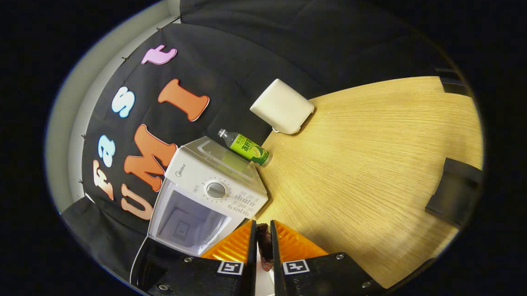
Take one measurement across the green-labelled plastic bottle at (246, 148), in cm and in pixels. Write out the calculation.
Real size ≈ 19.0 cm
Opposite edges: (217, 131), (267, 161)
Size in pixels = √((267 − 217)² + (161 − 131)²) = 58 px
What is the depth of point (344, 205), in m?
0.153
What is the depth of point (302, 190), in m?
0.247
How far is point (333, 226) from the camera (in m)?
0.146
